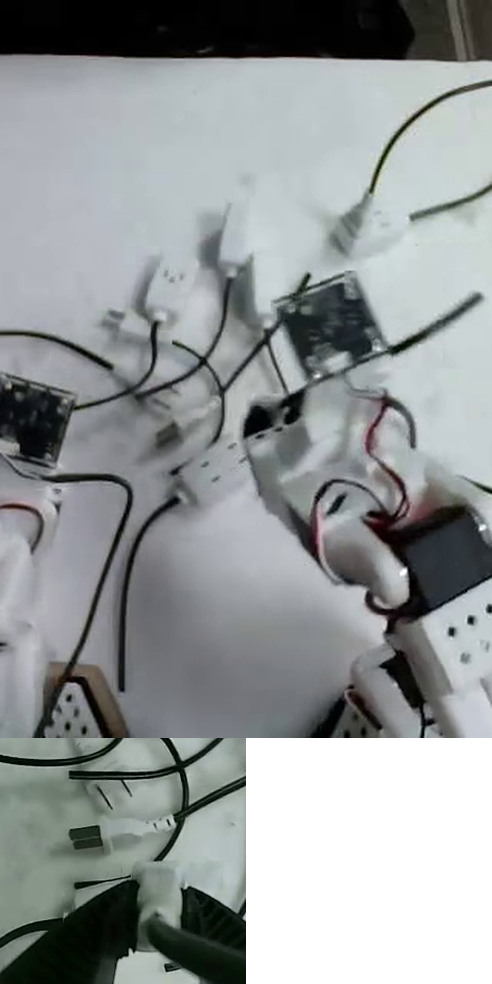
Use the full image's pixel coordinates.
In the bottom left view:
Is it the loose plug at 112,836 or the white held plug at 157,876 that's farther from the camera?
the loose plug
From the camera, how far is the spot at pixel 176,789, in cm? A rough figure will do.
about 26 centimetres
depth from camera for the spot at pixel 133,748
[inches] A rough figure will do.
about 10 inches
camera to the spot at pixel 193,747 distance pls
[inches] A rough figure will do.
about 10 inches
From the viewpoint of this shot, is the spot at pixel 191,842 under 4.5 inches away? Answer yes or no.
no
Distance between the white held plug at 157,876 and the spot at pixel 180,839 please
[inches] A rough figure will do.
about 5 inches
